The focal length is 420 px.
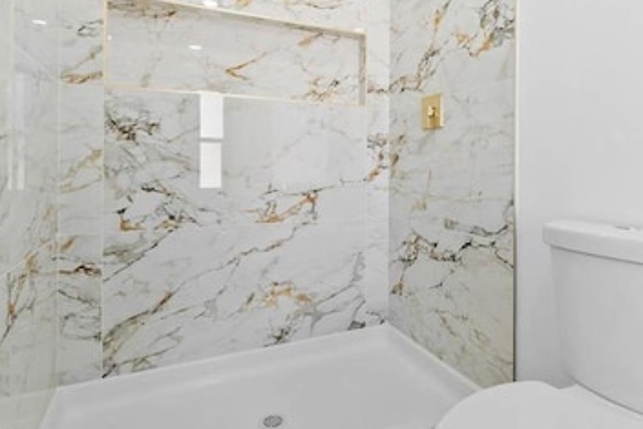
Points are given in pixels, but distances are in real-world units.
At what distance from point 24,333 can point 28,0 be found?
874 mm

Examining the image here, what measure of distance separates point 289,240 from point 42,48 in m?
1.07

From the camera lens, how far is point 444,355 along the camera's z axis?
166 centimetres

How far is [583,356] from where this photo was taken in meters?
0.91

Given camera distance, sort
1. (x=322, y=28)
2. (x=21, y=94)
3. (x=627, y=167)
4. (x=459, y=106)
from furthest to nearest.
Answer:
(x=322, y=28), (x=459, y=106), (x=21, y=94), (x=627, y=167)

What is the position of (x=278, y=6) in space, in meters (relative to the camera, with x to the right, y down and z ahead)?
(-0.17, -0.88, 1.67)

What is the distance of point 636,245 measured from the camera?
78cm

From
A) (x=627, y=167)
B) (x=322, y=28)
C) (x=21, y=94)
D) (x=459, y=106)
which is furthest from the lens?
(x=322, y=28)

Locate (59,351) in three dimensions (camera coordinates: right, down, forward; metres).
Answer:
(-0.88, 0.45, 1.63)

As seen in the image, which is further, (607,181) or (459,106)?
(459,106)

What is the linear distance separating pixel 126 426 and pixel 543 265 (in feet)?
4.68

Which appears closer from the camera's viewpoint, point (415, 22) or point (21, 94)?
point (21, 94)

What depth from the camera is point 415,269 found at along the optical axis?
1.80m

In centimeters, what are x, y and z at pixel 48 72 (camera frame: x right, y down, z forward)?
(-83, -46, 134)

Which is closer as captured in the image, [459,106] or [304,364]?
[459,106]

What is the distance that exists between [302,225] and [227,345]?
556 mm

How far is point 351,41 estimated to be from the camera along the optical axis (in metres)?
1.86

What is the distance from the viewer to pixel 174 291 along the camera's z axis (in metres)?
1.71

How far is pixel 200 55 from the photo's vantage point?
1662mm

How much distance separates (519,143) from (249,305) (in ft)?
4.01

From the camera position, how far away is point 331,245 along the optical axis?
1898 mm

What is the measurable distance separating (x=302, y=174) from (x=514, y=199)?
2.92 ft

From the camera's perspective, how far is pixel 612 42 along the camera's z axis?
92cm
